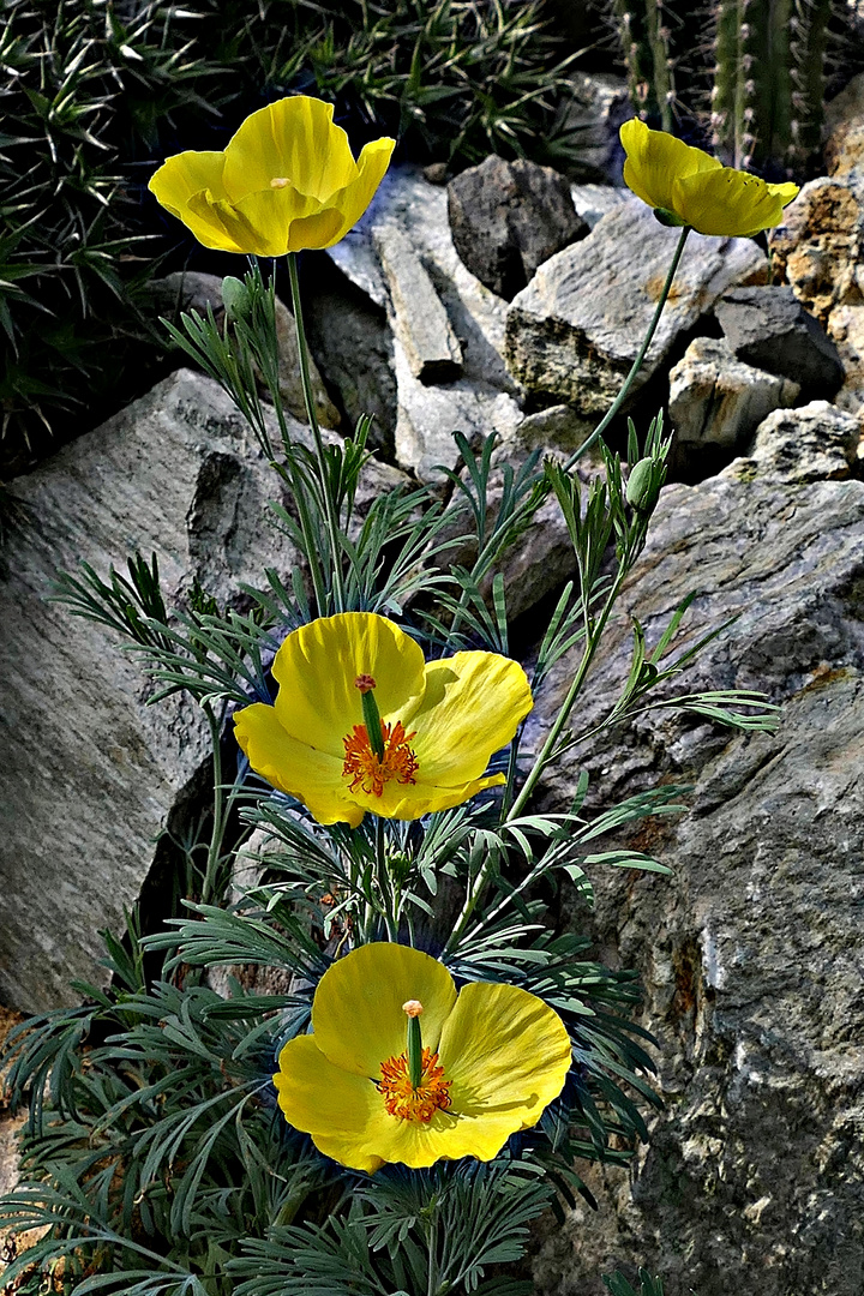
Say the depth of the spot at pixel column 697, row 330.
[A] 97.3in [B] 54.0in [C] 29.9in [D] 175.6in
C
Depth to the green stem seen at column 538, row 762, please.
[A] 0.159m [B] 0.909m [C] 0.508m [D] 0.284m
C
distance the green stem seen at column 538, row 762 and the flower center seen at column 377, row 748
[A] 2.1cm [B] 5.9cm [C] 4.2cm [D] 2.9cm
B
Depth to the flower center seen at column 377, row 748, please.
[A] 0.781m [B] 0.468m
B
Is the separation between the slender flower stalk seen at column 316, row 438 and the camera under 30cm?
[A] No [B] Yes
A
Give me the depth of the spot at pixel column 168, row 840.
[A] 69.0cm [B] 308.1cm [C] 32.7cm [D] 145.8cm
A
